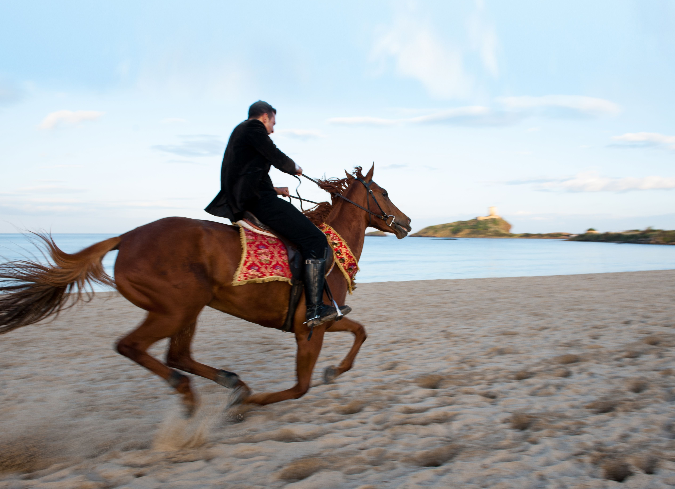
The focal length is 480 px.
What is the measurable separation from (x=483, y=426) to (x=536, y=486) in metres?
0.91

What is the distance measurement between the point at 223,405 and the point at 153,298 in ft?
3.96

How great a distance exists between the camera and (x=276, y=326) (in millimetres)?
4213

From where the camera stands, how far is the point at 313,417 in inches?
156

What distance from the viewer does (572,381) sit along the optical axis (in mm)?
4689

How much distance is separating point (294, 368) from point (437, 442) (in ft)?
8.91

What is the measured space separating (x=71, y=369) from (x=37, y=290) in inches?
98.0

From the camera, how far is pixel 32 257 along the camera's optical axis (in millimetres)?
3950

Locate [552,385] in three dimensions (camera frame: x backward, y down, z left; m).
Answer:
(-4.60, 1.35, -2.06)

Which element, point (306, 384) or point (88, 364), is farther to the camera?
point (88, 364)

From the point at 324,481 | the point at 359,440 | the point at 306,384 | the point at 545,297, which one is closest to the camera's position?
the point at 324,481

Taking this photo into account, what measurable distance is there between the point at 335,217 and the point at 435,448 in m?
2.32

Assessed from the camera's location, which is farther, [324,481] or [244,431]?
[244,431]

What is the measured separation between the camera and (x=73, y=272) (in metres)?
3.72

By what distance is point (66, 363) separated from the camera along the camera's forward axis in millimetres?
6117

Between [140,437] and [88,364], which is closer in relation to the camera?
[140,437]

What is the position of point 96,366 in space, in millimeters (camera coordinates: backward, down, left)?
(-5962, 1489, 2945)

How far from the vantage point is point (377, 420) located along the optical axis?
3841 mm

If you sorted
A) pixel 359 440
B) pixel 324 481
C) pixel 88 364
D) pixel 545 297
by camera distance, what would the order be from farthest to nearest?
pixel 545 297 > pixel 88 364 > pixel 359 440 > pixel 324 481

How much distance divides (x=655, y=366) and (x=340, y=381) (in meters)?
3.28

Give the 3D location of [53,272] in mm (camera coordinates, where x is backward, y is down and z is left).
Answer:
(-3736, 215, 2170)

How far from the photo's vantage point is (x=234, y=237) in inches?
156

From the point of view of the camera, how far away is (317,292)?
4042 mm
